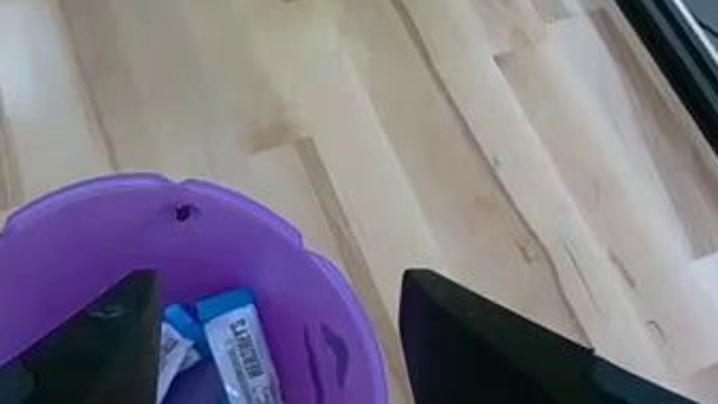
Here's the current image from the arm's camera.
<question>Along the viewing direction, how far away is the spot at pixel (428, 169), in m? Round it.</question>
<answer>0.44 meters.</answer>
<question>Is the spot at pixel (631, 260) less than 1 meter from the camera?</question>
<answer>Yes.</answer>
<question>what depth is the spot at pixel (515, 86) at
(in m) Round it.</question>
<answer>0.47 meters.</answer>
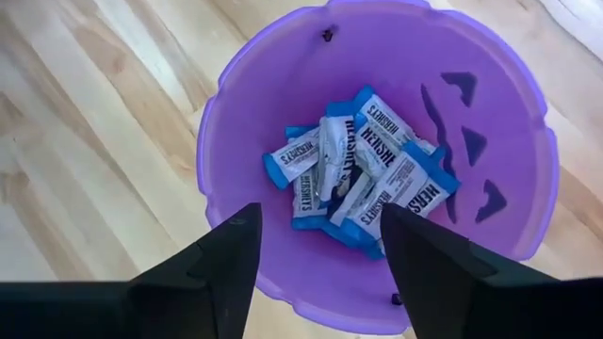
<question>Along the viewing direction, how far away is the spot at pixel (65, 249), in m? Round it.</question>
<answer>0.32 meters.</answer>
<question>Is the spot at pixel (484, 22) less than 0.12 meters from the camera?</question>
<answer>No.</answer>
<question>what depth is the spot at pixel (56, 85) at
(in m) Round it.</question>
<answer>0.33 meters.</answer>
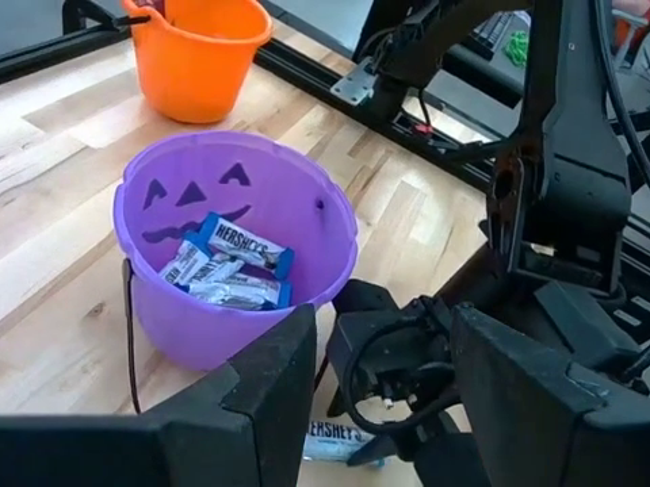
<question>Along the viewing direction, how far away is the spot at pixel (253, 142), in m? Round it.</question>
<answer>0.38 meters.</answer>
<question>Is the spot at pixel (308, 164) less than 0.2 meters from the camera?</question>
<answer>No.</answer>
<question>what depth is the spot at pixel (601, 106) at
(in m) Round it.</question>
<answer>0.27 meters.</answer>
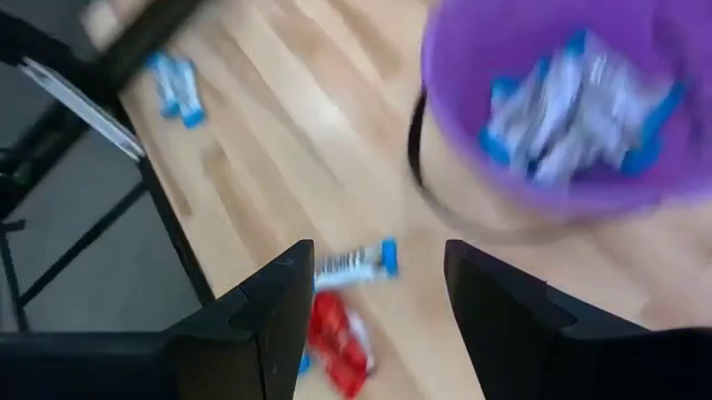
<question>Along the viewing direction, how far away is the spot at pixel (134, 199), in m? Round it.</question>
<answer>1.60 meters.</answer>
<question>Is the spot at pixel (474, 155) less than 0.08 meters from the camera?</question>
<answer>No.</answer>
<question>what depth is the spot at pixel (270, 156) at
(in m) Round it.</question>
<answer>0.40 meters.</answer>
